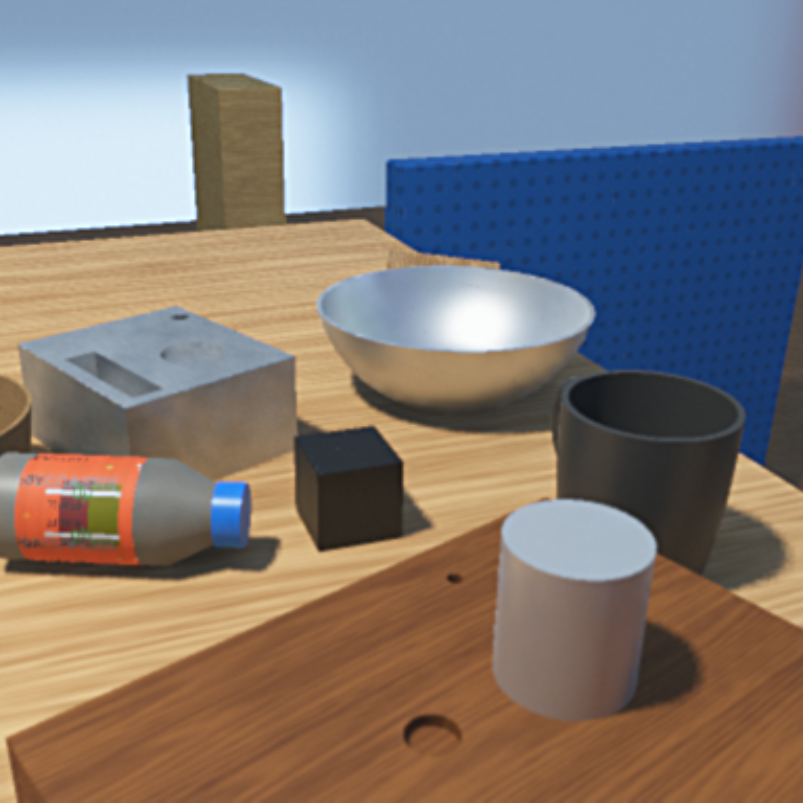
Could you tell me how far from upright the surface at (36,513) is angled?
24°
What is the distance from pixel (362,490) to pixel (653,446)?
5 in
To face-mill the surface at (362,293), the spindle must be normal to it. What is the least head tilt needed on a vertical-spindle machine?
69°
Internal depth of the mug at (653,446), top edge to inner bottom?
3 in
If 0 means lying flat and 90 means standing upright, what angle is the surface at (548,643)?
90°
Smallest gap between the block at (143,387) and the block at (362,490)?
2 in
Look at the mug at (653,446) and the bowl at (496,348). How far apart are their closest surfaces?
2 in
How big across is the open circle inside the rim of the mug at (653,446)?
3 in
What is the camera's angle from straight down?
66°
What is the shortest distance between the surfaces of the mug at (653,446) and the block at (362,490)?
3 in
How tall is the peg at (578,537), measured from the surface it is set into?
2 in
